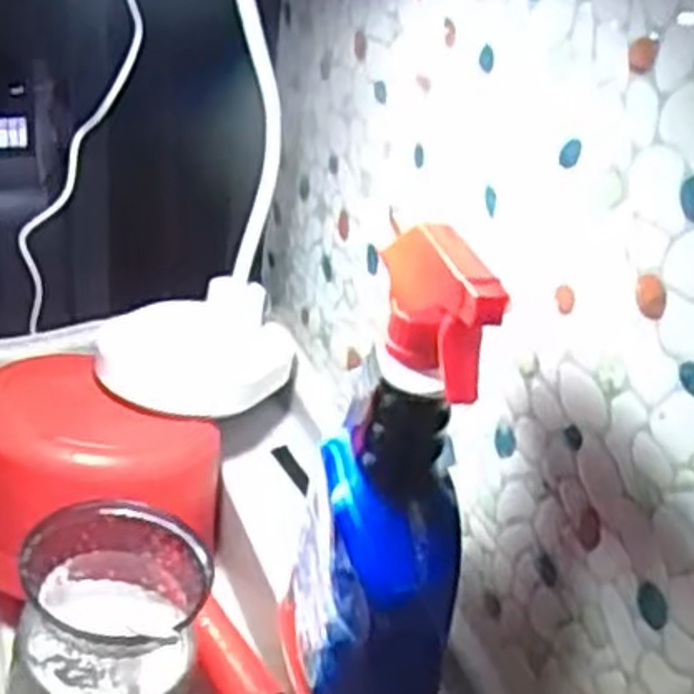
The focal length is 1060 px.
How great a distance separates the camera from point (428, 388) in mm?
467

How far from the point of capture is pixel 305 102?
0.758 metres

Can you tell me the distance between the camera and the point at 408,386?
1.548 ft

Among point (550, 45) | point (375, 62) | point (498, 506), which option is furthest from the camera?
point (375, 62)

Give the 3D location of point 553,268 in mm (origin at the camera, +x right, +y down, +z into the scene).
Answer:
(93, -35, 487)

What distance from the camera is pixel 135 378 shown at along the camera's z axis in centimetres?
73.0

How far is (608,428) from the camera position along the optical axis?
463 mm

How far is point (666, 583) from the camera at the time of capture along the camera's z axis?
0.437m

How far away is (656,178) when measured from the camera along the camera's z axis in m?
0.417

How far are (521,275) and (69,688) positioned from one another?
31.2cm

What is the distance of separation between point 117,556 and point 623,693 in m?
0.291

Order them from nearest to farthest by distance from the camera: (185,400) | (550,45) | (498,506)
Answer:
(550,45) < (498,506) < (185,400)

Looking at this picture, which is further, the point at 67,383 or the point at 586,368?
the point at 67,383

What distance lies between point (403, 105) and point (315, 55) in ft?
0.557

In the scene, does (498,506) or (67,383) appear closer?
(498,506)

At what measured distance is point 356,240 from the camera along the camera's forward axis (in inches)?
26.92

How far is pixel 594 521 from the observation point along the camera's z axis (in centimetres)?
48.0

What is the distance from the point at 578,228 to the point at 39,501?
1.188 feet

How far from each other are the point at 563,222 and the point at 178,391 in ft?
1.072

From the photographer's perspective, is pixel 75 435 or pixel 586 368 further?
pixel 75 435

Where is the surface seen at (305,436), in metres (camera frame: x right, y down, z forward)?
(-0.031, 0.067, 0.786)

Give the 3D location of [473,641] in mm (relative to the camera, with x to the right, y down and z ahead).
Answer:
(69, 162, 586)

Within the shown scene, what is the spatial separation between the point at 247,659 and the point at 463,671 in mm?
139
